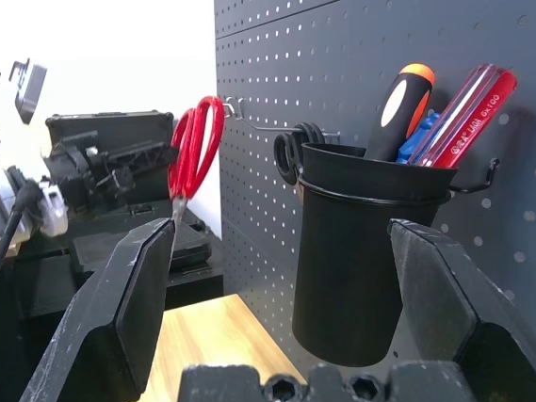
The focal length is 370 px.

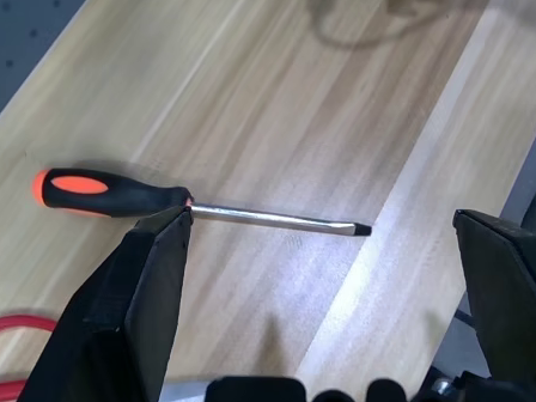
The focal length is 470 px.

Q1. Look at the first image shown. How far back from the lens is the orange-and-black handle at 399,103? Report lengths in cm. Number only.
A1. 22.7

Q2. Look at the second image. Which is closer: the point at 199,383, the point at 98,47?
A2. point at 199,383

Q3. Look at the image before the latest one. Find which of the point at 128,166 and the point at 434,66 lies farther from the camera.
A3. point at 128,166

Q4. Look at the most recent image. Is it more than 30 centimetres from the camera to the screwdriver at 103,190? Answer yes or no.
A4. No

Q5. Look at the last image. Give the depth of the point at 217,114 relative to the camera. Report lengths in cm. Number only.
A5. 27.3

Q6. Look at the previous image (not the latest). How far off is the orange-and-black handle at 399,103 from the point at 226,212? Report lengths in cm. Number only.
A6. 45.6

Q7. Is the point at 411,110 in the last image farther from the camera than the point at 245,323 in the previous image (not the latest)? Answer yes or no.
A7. No

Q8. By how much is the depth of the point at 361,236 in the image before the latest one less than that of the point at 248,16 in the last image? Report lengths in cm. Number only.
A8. 10.1

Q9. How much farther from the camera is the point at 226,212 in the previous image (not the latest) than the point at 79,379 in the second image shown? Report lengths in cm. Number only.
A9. 57.7

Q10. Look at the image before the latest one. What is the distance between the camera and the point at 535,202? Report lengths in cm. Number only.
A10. 20.2

